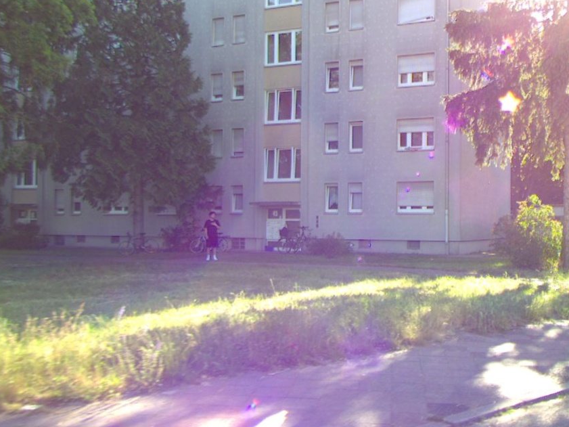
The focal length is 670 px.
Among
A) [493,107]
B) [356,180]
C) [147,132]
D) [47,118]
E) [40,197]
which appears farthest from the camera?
[40,197]

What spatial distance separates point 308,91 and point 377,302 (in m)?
21.5

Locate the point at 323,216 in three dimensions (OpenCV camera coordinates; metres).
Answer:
(1.81, 0.11, 30.45)

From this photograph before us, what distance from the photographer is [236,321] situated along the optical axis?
8128mm

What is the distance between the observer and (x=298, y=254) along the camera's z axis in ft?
85.6

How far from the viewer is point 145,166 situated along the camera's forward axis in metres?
29.3

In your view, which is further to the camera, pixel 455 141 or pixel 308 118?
pixel 308 118

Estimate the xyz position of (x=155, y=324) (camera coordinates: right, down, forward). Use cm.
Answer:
(-151, 128, 833)

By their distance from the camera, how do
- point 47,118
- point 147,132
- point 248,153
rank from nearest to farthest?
point 47,118
point 147,132
point 248,153

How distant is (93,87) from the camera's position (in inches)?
1027

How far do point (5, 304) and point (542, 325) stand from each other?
8.80 metres

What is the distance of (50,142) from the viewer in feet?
78.0

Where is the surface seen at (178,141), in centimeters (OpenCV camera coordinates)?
(-428, -287, 2860)

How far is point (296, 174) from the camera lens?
34.9 m

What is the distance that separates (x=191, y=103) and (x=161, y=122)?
6.55 meters

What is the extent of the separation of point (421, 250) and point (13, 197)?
80.3ft

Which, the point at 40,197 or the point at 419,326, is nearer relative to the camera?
the point at 419,326

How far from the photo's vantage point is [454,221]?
89.6ft

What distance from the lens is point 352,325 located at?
7980mm

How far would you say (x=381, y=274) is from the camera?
1815 centimetres

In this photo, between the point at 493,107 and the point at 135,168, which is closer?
the point at 493,107

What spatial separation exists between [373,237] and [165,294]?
56.0 ft

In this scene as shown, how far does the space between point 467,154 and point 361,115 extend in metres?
4.98
